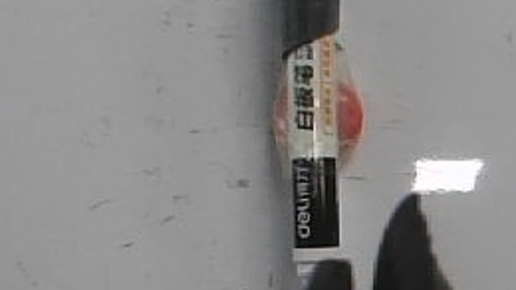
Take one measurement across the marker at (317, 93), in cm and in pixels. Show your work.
Physical size ≈ 2.5 cm
Endpoints: (278, 93), (356, 93)
Apparent size = 356 - 278 = 78 px
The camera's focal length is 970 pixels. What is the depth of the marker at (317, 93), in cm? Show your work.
Distance = focal length * physical size / apparent size = 970 * 2.5 / 78 = 31.1 cm
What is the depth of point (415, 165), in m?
0.332
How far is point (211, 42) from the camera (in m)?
0.336
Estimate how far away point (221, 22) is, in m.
0.337
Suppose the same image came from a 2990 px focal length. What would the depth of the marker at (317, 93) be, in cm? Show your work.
Distance = focal length * physical size / apparent size = 2990 * 2.5 / 78 = 95.8 cm
